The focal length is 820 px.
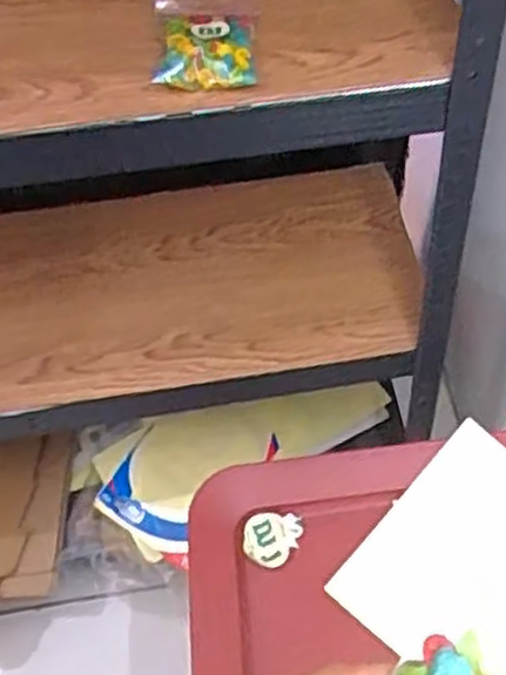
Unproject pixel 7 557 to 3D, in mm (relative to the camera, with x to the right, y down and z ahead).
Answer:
(-345, 307, 1241)

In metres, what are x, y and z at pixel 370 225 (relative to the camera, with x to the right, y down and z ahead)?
(0.150, -0.143, 1.034)

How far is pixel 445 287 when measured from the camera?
0.83 m

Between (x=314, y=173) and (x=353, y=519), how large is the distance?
593 millimetres

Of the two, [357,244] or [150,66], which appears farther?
[357,244]

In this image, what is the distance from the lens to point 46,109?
619 mm

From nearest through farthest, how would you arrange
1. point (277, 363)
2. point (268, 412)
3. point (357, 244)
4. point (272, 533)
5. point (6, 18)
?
point (272, 533)
point (6, 18)
point (277, 363)
point (357, 244)
point (268, 412)

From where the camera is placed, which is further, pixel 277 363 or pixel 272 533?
pixel 277 363

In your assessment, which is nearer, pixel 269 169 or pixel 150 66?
pixel 150 66

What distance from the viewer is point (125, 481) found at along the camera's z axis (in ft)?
3.94

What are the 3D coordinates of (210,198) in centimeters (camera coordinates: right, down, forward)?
(-5.5, -18.3, 107.6)

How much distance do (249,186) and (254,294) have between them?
0.18 meters

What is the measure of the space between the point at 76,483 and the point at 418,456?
72.9cm

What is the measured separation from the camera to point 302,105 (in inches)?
24.34

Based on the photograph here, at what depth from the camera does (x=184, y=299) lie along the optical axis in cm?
98.8

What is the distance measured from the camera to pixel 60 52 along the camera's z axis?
0.66m

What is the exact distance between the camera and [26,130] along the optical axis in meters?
0.61

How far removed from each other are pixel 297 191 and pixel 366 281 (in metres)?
0.17

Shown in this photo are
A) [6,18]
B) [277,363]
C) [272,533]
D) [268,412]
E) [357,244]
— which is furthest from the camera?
[268,412]

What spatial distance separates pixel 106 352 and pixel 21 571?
454 mm

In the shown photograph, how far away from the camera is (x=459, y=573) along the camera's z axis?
58.3 centimetres

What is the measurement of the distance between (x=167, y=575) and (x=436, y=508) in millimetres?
644

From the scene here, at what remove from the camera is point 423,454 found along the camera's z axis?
24.65 inches
